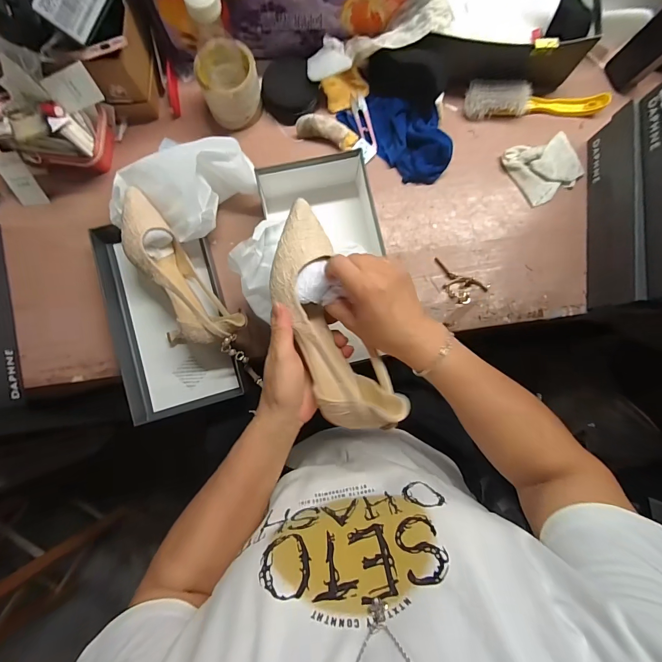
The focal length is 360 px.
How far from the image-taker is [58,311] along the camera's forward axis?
583 mm

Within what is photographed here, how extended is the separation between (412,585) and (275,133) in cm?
63.9

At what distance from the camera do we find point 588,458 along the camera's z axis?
0.33 m

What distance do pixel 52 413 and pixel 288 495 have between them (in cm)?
101.0

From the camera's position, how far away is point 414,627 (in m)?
0.21

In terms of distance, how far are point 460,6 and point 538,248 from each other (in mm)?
402

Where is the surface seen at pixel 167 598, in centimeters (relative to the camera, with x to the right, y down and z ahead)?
(-14.4, 23.4, 31.2)

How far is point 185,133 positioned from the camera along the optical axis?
0.62 m

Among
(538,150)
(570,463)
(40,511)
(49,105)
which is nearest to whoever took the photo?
(570,463)

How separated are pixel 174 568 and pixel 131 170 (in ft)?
1.65

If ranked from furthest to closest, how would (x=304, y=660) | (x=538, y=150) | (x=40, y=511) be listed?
(x=40, y=511)
(x=538, y=150)
(x=304, y=660)

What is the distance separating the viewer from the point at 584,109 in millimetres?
594

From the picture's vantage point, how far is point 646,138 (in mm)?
490

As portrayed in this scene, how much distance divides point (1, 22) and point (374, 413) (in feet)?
2.34

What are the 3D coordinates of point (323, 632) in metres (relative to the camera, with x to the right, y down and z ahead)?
(-0.005, 0.184, 0.218)

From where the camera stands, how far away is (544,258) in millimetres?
580

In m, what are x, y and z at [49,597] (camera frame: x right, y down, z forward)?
(-0.811, 0.767, 1.024)

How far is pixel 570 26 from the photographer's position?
54.9cm

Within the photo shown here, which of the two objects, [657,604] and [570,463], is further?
[570,463]

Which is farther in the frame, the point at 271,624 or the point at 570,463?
the point at 570,463

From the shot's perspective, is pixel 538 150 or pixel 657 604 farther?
pixel 538 150

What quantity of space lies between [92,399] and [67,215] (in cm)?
79.3

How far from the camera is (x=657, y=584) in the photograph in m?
0.22
